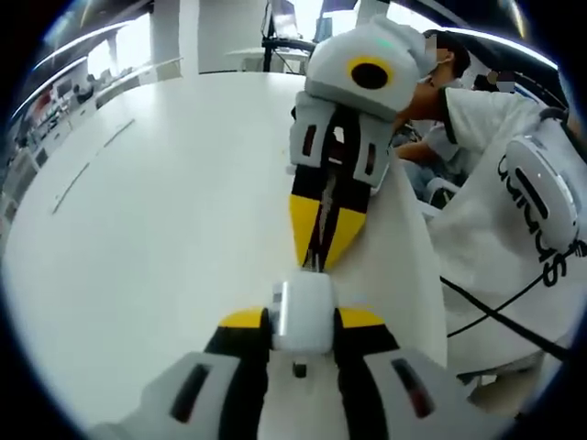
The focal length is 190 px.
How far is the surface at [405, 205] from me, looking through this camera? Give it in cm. 20.8 centimetres
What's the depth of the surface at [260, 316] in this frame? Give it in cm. 9.1 centimetres
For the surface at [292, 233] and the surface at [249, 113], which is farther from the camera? the surface at [249, 113]
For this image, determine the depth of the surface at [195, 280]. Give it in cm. 13.0 centimetres
